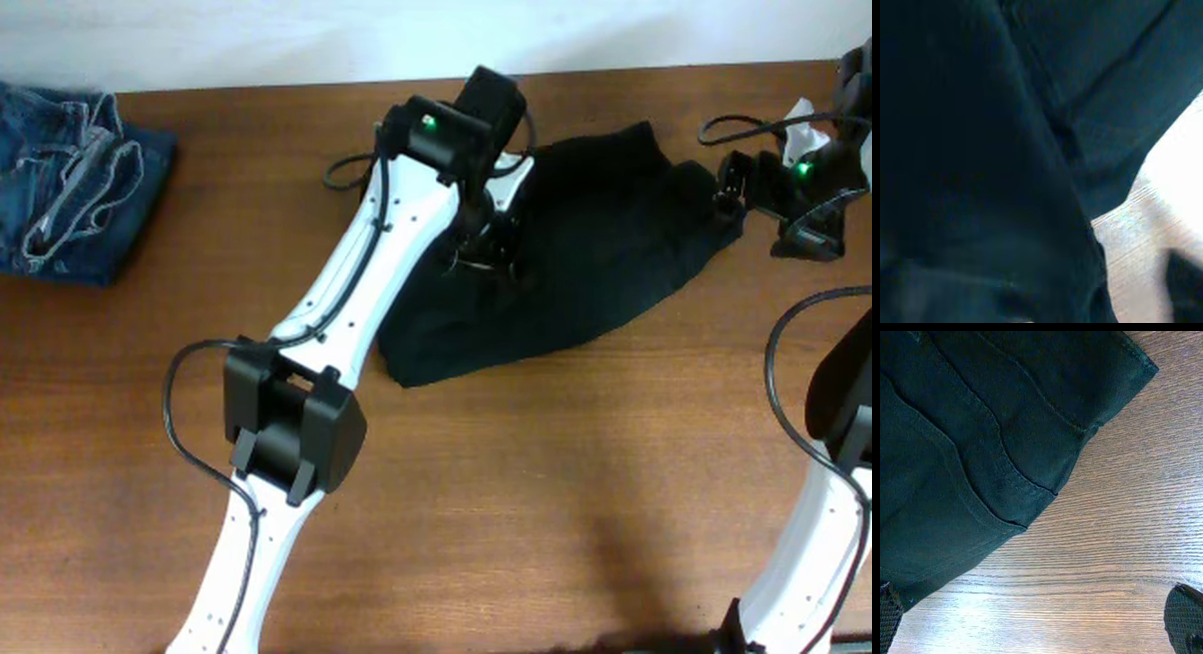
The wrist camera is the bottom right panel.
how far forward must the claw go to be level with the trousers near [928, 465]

0.117m

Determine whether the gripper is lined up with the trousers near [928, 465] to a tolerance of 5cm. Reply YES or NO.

NO

